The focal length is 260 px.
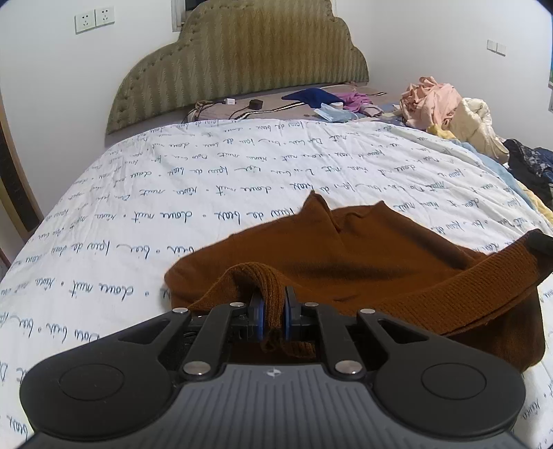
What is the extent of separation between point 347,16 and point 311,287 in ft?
7.214

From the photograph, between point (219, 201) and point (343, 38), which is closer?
point (219, 201)

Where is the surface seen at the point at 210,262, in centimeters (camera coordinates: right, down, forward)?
(-7.1, 3.9, 28.8)

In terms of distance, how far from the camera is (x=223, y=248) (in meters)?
0.313

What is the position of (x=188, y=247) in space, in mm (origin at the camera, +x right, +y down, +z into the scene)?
(-111, 25, 326)

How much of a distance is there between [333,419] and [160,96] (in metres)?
1.227

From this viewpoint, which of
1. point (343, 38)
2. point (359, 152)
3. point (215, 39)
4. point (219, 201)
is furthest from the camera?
point (343, 38)

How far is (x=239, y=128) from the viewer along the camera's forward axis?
2.022ft

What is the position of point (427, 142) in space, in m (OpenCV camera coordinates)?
(0.446, -0.247, 0.616)

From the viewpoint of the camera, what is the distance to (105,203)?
1.242 feet

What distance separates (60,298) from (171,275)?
16.0cm

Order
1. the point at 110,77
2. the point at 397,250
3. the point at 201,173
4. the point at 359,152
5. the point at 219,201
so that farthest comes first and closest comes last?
the point at 110,77 > the point at 359,152 > the point at 201,173 > the point at 219,201 > the point at 397,250

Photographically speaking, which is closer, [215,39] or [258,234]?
[258,234]

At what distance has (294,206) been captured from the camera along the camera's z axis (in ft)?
1.324

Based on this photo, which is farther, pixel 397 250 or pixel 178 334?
pixel 397 250

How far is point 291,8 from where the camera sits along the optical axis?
111.4 centimetres

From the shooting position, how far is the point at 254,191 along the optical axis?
1.392 feet

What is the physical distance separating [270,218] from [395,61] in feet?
7.545

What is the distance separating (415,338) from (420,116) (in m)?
1.127

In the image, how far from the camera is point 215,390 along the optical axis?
5.2 centimetres

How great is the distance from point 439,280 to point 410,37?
2.326 meters

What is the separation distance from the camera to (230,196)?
41.1cm

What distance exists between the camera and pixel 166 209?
14.70 inches
